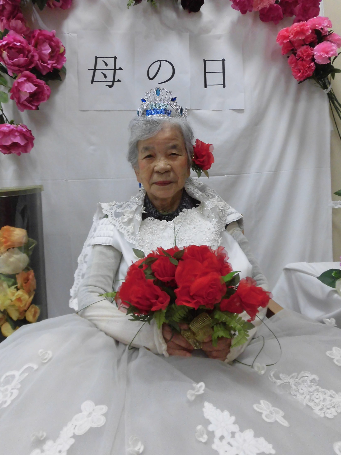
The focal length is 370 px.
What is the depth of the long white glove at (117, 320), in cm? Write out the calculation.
Edge pixels: (97, 244), (157, 353)
Physical size ≈ 31.2 cm
Apparent size = sqrt((157 - 97)^2 + (353 - 244)^2) = 124 px
Depth = focal length * physical size / apparent size = 370 * 31.2 / 124 = 93.1 cm
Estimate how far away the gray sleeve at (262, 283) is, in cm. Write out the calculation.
Edge pixels: (236, 221), (236, 357)
Physical size ≈ 34.9 cm
Apparent size = 357 - 221 = 136 px
Depth = focal length * physical size / apparent size = 370 * 34.9 / 136 = 94.9 cm
